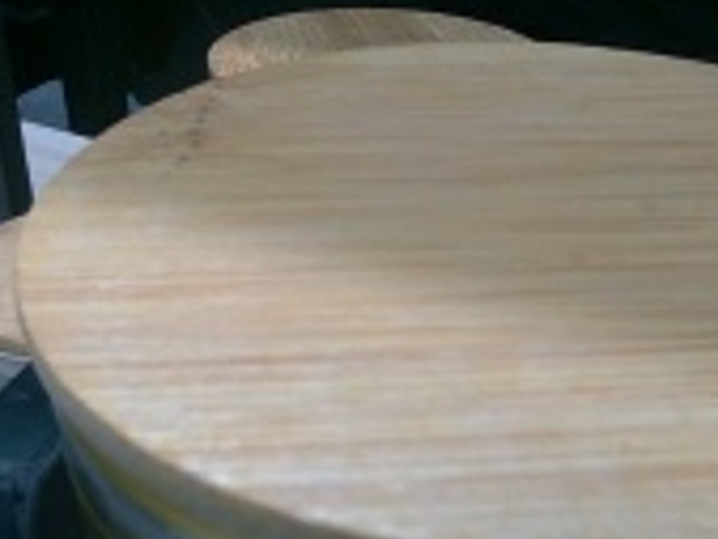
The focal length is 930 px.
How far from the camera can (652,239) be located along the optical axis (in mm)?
69

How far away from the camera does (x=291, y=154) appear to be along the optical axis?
81mm

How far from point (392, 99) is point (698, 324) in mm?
41

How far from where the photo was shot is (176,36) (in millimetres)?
1768

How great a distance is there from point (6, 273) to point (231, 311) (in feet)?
0.619

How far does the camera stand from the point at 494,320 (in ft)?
0.199

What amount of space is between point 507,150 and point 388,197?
0.044 ft

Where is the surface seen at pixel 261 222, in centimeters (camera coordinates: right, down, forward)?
(-0.7, -0.3, 7.1)

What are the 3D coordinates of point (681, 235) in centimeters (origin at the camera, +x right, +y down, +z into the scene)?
(2.4, -0.3, 6.9)

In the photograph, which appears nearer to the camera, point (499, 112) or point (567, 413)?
point (567, 413)

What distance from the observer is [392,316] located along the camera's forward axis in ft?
0.200

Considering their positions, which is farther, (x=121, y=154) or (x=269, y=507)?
(x=121, y=154)

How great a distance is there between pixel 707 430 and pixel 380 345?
0.066 ft

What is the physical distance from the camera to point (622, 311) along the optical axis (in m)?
0.061

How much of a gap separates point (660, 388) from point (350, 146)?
0.124ft

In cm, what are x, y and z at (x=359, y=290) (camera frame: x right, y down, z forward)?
(0.0, 0.2, 6.3)

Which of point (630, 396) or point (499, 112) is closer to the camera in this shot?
point (630, 396)

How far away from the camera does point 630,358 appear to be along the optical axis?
57 millimetres

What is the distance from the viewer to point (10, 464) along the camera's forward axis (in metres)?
0.070

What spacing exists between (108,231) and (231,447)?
0.026 metres

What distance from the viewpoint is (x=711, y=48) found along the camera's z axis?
76.50 inches
